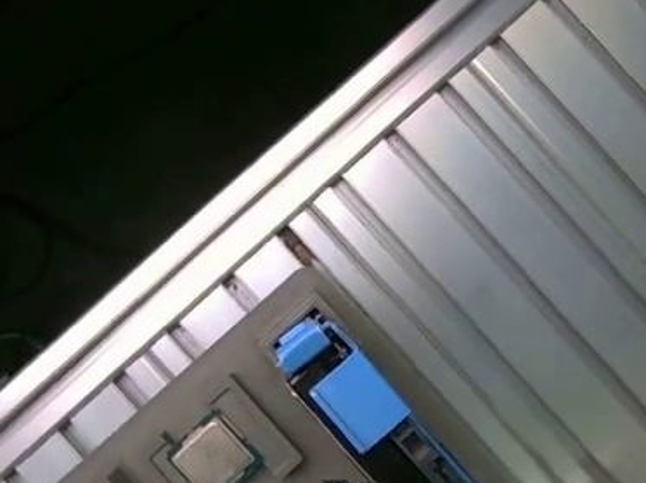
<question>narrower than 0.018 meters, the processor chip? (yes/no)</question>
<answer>no</answer>
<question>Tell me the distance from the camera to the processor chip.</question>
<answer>0.353 meters</answer>
